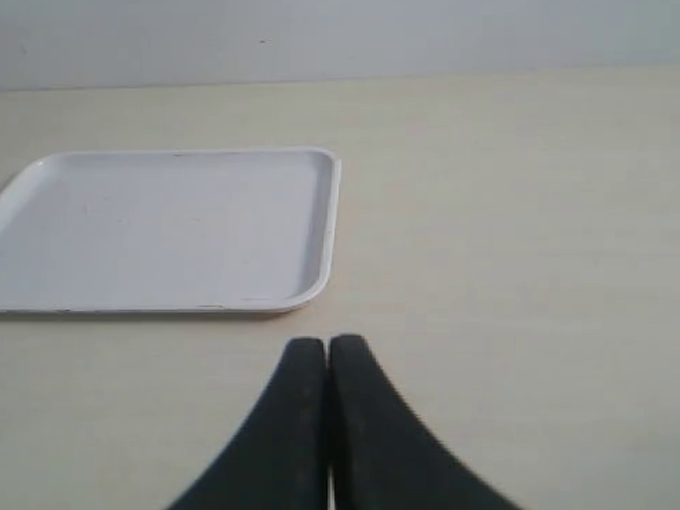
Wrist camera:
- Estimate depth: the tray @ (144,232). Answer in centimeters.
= 47.3
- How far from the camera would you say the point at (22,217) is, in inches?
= 19.4
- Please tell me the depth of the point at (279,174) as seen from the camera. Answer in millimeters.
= 527
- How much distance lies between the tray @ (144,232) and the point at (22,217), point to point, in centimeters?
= 9.8
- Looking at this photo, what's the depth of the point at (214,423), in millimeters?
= 346
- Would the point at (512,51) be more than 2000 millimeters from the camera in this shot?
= no
